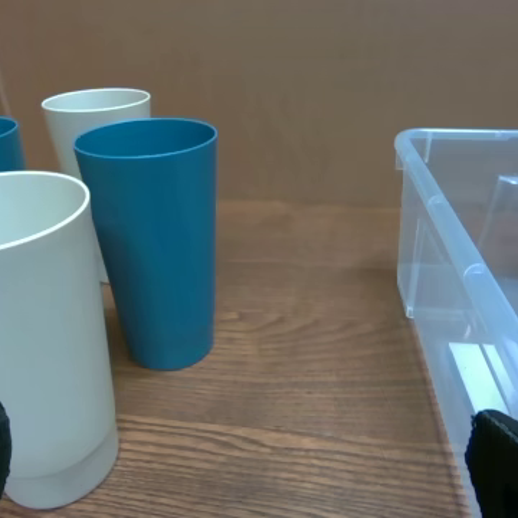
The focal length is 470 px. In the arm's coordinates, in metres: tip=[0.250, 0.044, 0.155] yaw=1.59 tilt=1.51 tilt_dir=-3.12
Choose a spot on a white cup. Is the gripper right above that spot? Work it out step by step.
White cup: pixel (22, 353)
Going straight down, the gripper lands: below the image
Offset right in the image: about -0.093 m
Offset up in the image: about 0.086 m
Image right, in the arm's axes = (cos(yaw), sin(yaw)) = (cos(1.59), sin(1.59)) = (-0.019, 1.000)
Image up, in the arm's axes = (-sin(yaw), cos(yaw)) = (-1.000, -0.019)
Move = offset right * image right + offset up * image up = -0.093 * (-0.019, 1.000) + 0.086 * (-1.000, -0.019) = (-0.084, -0.095) m
Goal = tip + move = (0.250, 0.044) + (-0.084, -0.095) = (0.166, -0.051) m
Distance to move = sqrt((-0.084)^2 + (-0.095)^2) = 0.127 m
Lined up (within 0.02 m)? 0.127 >= 0.02, so no
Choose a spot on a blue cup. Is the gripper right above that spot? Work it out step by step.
Blue cup: pixel (147, 157)
Going straight down, the gripper lands: below the image
Offset right in the image: about -0.051 m
Offset up in the image: about 0.183 m
Image right, in the arm's axes = (cos(yaw), sin(yaw)) = (cos(1.59), sin(1.59)) = (-0.019, 1.000)
Image up, in the arm's axes = (-sin(yaw), cos(yaw)) = (-1.000, -0.019)
Move = offset right * image right + offset up * image up = -0.051 * (-0.019, 1.000) + 0.183 * (-1.000, -0.019) = (-0.182, -0.054) m
Goal = tip + move = (0.250, 0.044) + (-0.182, -0.054) = (0.068, -0.010) m
Distance to move = sqrt((-0.182)^2 + (-0.054)^2) = 0.190 m
Lined up (within 0.02 m)? 0.190 >= 0.02, so no
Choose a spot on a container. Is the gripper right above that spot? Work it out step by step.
Container: pixel (498, 186)
Going straight down, the gripper lands: below the image
Offset right in the image: about 0.217 m
Offset up in the image: about 0.311 m
Image right, in the arm's axes = (cos(yaw), sin(yaw)) = (cos(1.59), sin(1.59)) = (-0.019, 1.000)
Image up, in the arm's axes = (-sin(yaw), cos(yaw)) = (-1.000, -0.019)
Move = offset right * image right + offset up * image up = 0.217 * (-0.019, 1.000) + 0.311 * (-1.000, -0.019) = (-0.315, 0.211) m
Goal = tip + move = (0.250, 0.044) + (-0.315, 0.211) = (-0.065, 0.255) m
Distance to move = sqrt((-0.315)^2 + 0.211^2) = 0.379 m
Lined up (within 0.02 m)? 0.379 >= 0.02, so no
